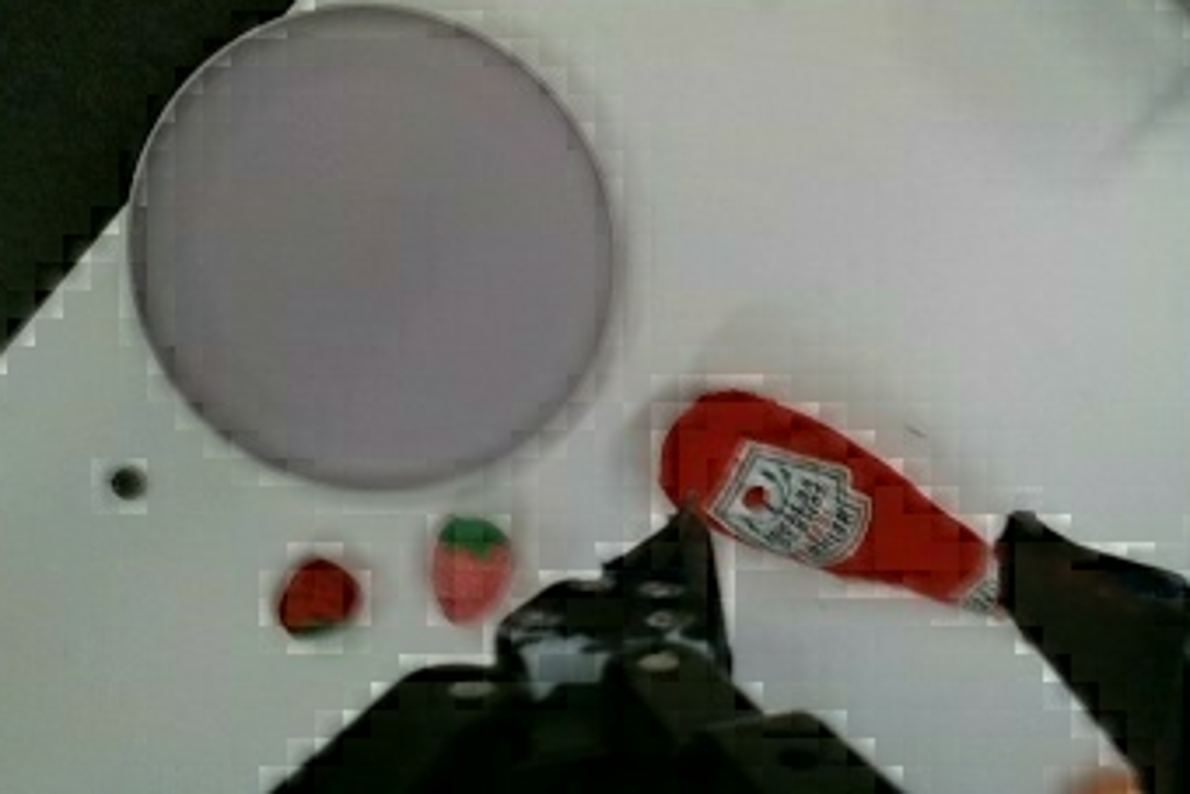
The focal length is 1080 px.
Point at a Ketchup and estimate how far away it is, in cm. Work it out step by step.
Pixel: (824, 515)
Endpoints: (809, 564), (867, 449)
Apparent size = √((867 − 809)² + (564 − 449)²) = 129 px
Physical size ≈ 6.8 cm
Depth = focal length × physical size ÷ apparent size = 1080 × 6.8 ÷ 129 = 56.9 cm
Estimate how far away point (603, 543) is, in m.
0.590
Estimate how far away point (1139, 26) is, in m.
0.615
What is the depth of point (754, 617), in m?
0.589
